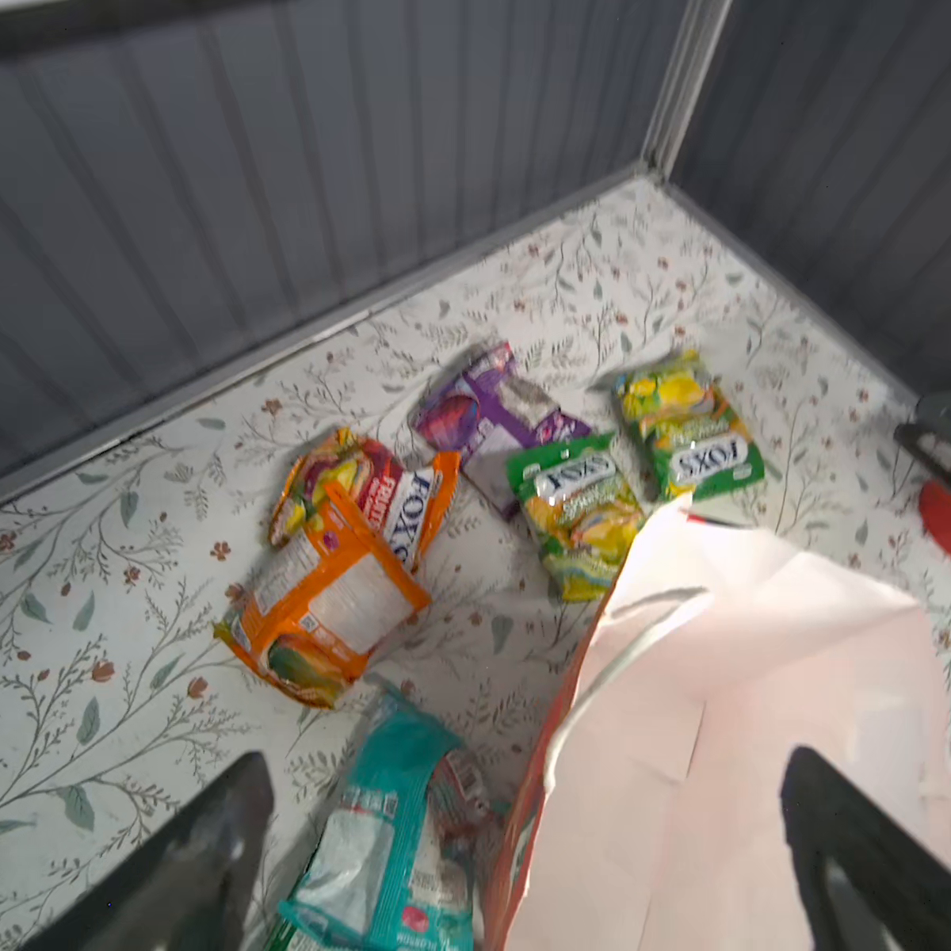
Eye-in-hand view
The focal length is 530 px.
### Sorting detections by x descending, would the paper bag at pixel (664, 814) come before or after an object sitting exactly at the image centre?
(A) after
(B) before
B

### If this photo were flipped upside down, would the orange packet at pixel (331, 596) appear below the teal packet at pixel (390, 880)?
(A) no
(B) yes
B

